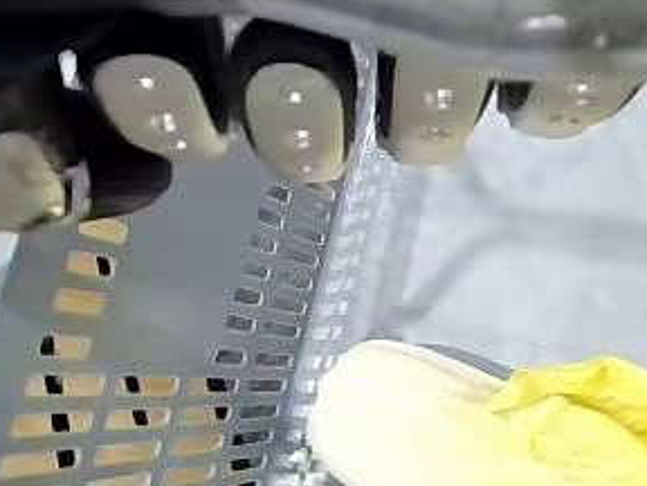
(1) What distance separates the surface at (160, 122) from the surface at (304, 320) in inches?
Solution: 11.0
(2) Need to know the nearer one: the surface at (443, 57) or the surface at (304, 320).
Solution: surface at (443, 57)
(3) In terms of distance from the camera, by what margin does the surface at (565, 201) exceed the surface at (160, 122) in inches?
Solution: 9.4
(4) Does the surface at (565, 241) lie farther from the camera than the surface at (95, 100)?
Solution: yes
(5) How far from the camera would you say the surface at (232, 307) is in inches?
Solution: 12.3
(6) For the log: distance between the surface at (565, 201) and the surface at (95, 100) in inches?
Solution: 11.0
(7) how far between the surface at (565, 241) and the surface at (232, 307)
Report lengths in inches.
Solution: 6.3
